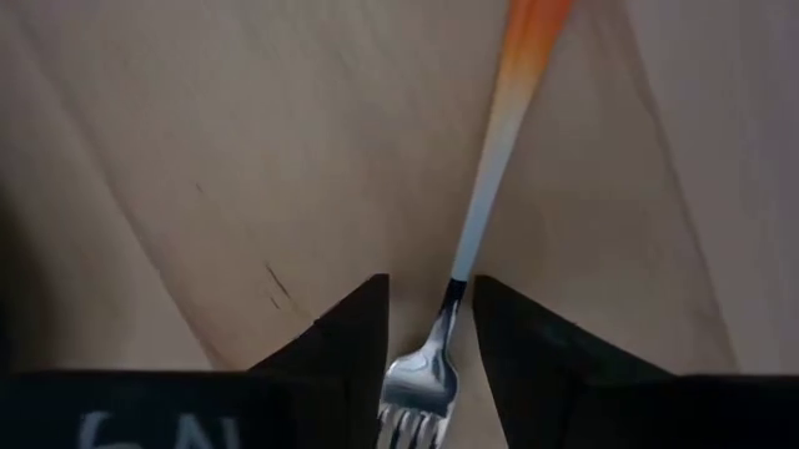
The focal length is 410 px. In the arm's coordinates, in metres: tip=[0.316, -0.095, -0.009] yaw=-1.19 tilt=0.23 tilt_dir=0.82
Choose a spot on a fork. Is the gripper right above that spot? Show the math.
Fork: at (420, 381)
Going straight down, the gripper lands at: (440, 294)
Offset right in the picture ≈ -0.005 m
Offset up in the picture ≈ -0.027 m
Picture right, in the arm's axes = (cos(yaw), sin(yaw)) = (cos(-1.19), sin(-1.19)) = (0.372, -0.928)
Picture up, in the arm's axes = (-sin(yaw), cos(yaw)) = (0.928, 0.372)
Move = offset right × picture right + offset up × picture up = -0.005 × (0.372, -0.928) + (-0.027) × (0.928, 0.372) = (-0.027, -0.005) m
Goal = tip + move = (0.316, -0.095) + (-0.027, -0.005) = (0.289, -0.100) m
Length of the move = √((-0.027)² + (-0.005)²) = 0.027 m
Lined up (within 0.02 m)? 0.027 ≥ 0.02, so no
